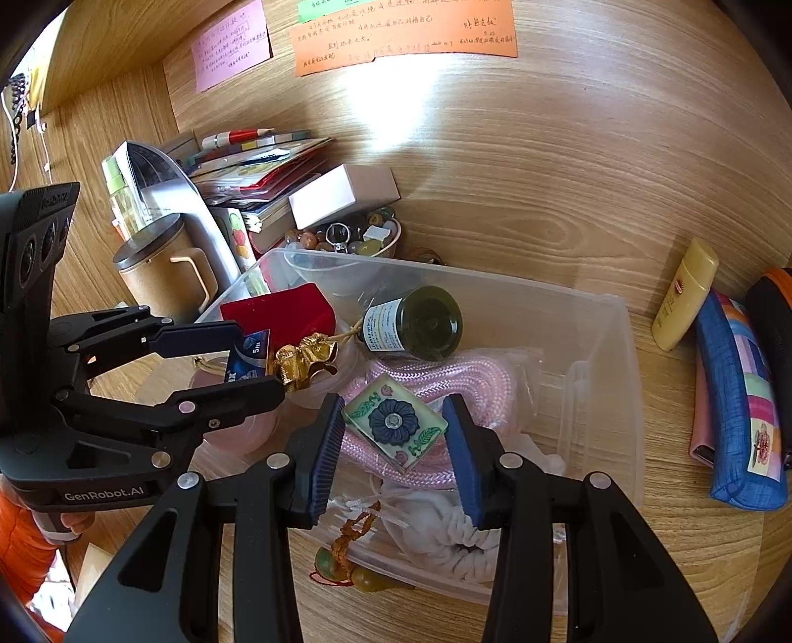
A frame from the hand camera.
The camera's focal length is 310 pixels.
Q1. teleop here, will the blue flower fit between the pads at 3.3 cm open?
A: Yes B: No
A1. A

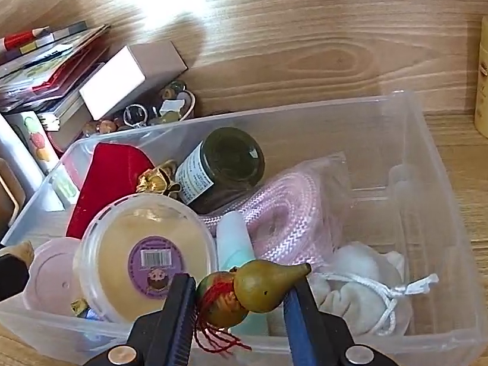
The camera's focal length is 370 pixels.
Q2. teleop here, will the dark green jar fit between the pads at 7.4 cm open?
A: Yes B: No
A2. A

